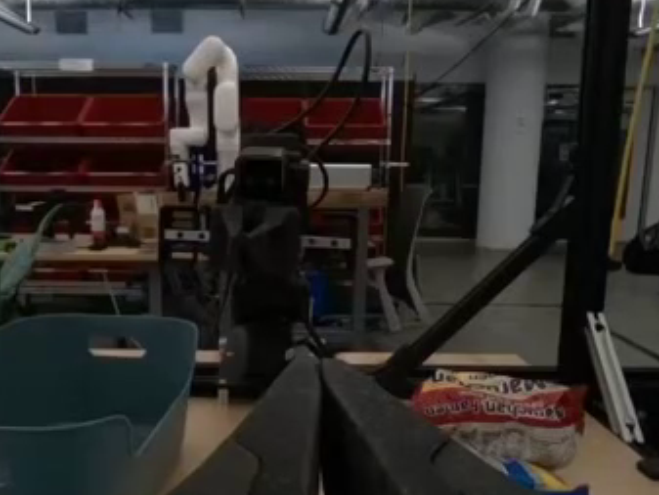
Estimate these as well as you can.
I need to know if point [212, 139] is closer than 600cm to the camera. True or false? True.
How far does point [198, 75] lie from the point of view of this shot? Around 265.9cm.
When you look at this photo, can you tell me which of the two, point [485, 83] or point [43, 417], is positioned farther away from the camera that took it? Point [485, 83].
If I'm looking through this camera, how far away is point [288, 218]? Around 57.6cm.
Give me the depth of point [378, 366]. Around 76.1cm.
Find the depth of point [354, 470]. Around 8.2cm.
I'd like to know the distance between point [288, 218] and point [198, 75]. Around 225.6cm.
How far is point [354, 470] from point [378, 366]? Around 69.1cm.
